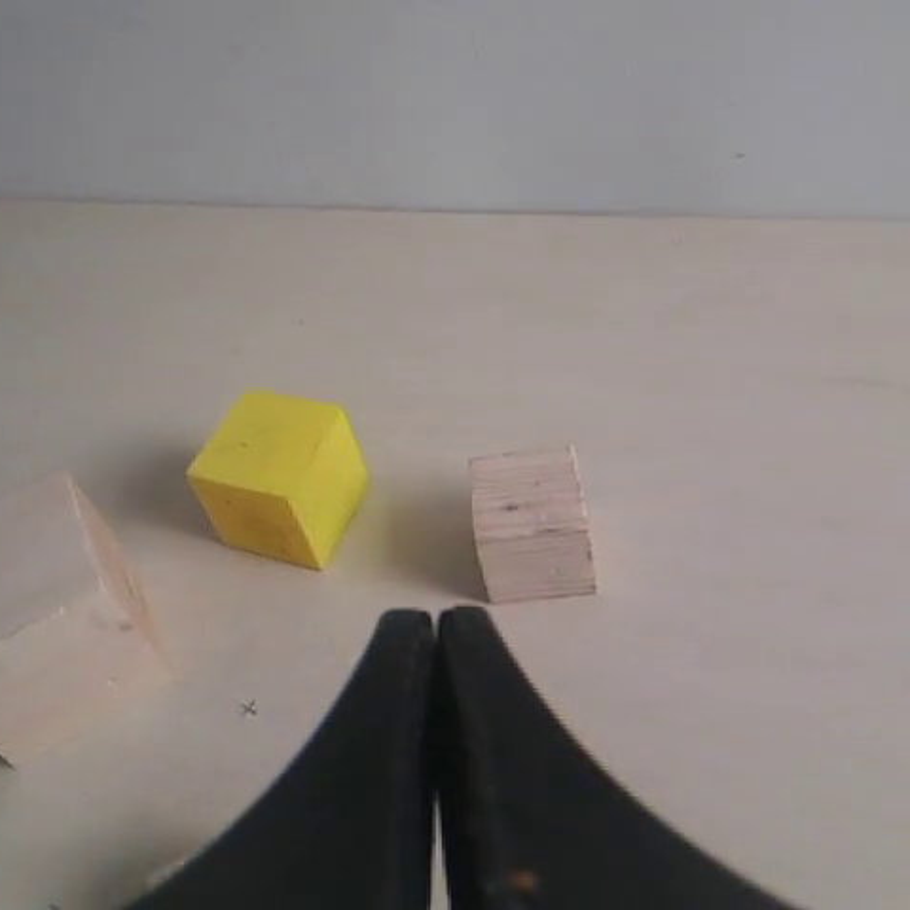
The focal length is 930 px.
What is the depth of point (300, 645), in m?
0.446
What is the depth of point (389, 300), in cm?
61.0
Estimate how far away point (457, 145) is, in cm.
62.1
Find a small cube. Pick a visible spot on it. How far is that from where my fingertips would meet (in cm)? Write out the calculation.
Where the fingertips would meet: pixel (435, 680), depth ≈ 12.0 cm
Small cube: pixel (529, 510), depth ≈ 41.1 cm
Forward = object depth - fingertip depth = 41.1 - 12.0 = 29.1 cm
Right of the fingertips ≈ 4.5 cm
Down from the fingertips ≈ 0.7 cm
Distance = sqrt(forward^2 + right^2 + down^2) = sqrt(29.1^2 + 4.5^2 + 0.7^2) = 29.5 cm
